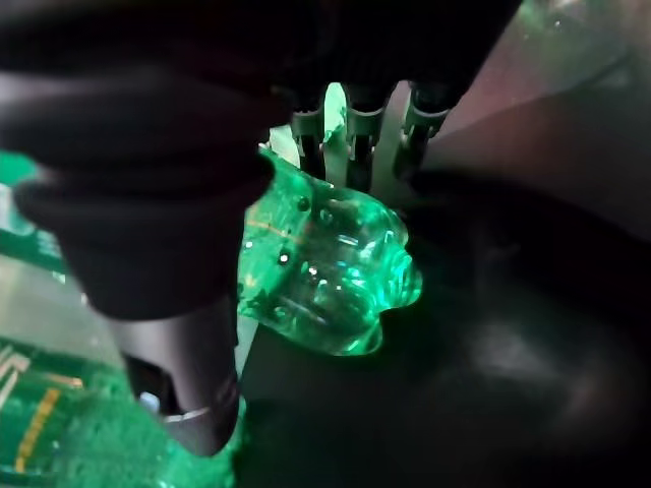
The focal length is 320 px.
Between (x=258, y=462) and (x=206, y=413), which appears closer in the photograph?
(x=206, y=413)

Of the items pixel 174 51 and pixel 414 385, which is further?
pixel 414 385

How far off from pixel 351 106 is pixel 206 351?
0.11 metres

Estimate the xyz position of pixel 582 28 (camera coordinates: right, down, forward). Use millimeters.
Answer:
(128, -108, 148)

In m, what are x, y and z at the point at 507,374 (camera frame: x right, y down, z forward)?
(0.069, 0.040, 0.112)

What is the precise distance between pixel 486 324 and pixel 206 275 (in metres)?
0.11

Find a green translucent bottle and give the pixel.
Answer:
(327,265)

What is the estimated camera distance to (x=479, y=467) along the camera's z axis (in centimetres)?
10.6

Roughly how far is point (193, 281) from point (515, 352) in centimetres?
11.2

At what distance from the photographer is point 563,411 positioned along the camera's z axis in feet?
0.33

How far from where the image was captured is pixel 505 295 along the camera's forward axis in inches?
4.82

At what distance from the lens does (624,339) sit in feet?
0.33

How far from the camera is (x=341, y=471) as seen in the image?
0.421ft

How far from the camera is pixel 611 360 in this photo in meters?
0.10

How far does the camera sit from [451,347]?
12.5 cm

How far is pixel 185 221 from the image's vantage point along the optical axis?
0.174ft

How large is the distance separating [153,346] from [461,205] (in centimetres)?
13.6

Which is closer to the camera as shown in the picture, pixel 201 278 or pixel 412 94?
pixel 201 278
